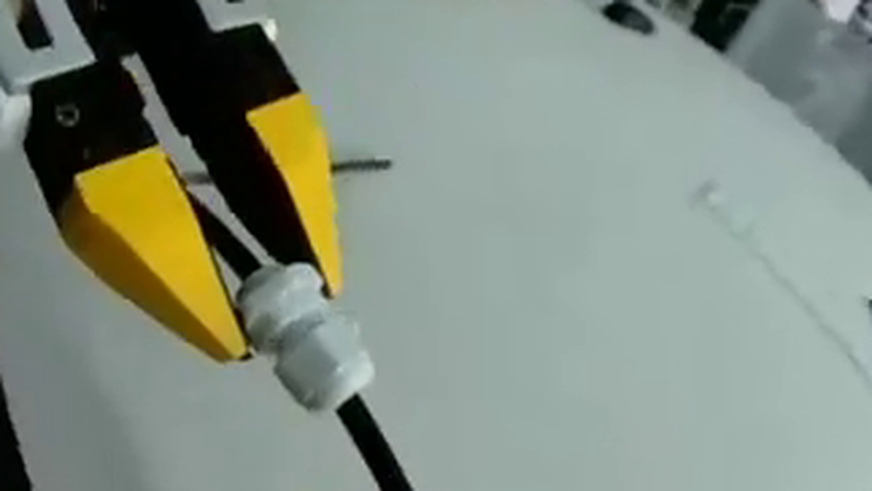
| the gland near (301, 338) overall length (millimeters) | 30 |
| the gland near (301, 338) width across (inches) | 0.6 |
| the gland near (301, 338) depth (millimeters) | 103 |
